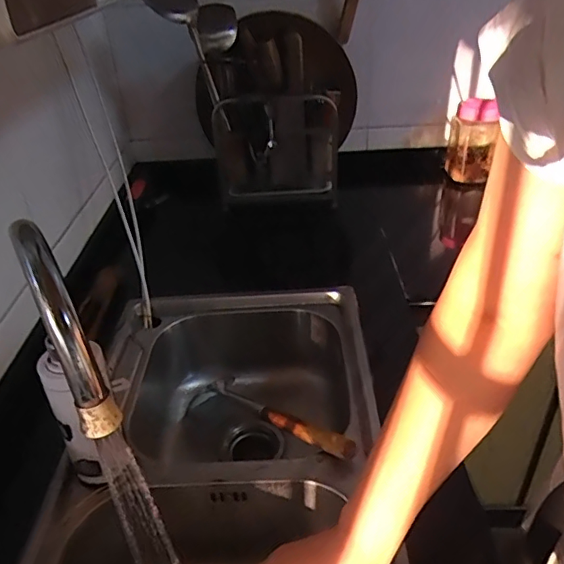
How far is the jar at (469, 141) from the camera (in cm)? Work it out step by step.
Opposite edges: (479, 97), (465, 185)
Real size ~ 20.8 cm
Size in pixels = sqrt((479 - 465)**2 + (185 - 97)**2) = 89 px
Focal length ~ 510 px
Distance = focal length * real size / size in pixels = 510 * 20.8 / 89 = 119.2 cm
